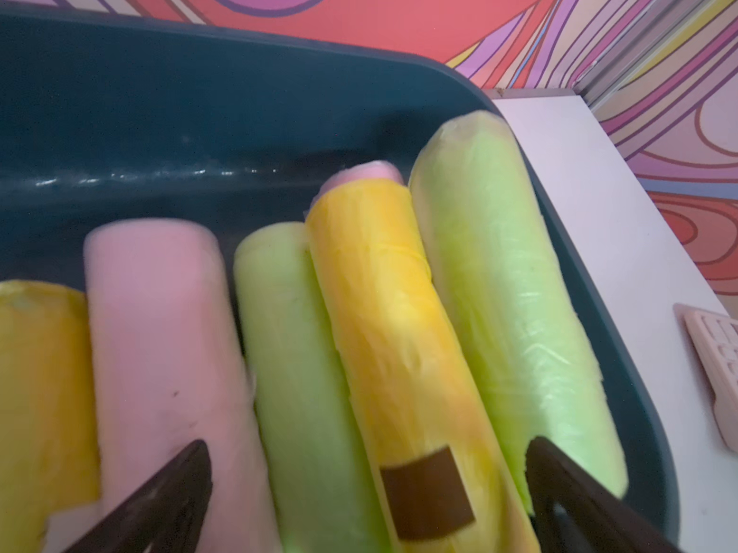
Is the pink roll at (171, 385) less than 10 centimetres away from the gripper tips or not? Yes
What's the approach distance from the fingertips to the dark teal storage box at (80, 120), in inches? 3.6
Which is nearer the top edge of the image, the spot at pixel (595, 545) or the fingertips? The fingertips
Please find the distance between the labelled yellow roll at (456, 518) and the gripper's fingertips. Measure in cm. 2.8
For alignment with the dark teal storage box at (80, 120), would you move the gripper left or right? left
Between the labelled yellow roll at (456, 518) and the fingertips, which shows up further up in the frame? The fingertips
